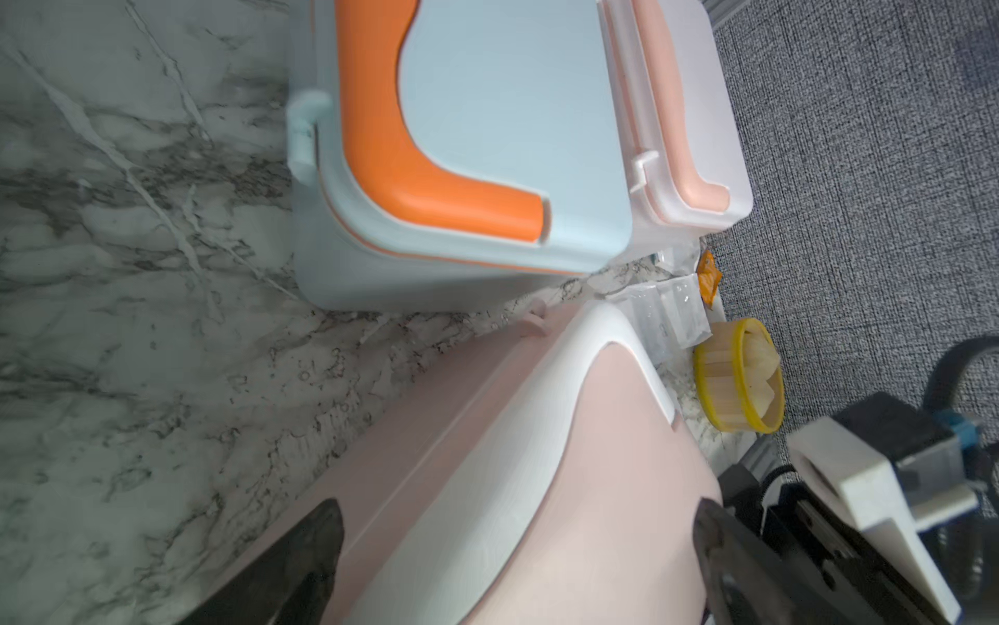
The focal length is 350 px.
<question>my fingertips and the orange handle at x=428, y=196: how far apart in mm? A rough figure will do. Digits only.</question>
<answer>96</answer>
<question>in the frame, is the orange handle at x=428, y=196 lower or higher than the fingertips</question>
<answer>Higher</answer>
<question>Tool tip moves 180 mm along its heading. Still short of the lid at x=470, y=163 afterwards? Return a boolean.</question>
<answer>False</answer>
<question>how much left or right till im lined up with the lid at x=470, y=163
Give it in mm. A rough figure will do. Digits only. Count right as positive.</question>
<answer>-14</answer>
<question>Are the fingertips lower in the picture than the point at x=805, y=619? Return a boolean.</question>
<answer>False</answer>
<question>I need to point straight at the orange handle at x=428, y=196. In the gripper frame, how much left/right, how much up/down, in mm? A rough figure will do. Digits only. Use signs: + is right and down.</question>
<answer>(-28, -69)</answer>
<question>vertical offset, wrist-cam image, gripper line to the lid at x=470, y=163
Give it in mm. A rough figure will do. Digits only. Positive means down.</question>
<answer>-78</answer>
